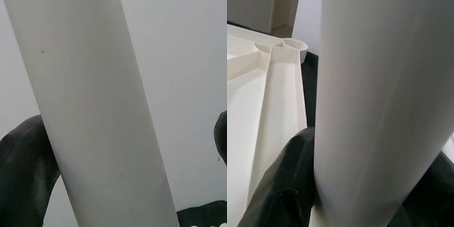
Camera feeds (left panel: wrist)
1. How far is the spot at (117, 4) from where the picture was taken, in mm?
79
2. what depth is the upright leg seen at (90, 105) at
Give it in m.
0.074
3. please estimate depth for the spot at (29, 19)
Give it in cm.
7.1
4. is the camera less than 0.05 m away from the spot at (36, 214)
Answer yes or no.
no
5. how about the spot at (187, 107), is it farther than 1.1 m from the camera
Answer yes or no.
no
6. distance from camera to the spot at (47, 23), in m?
0.070
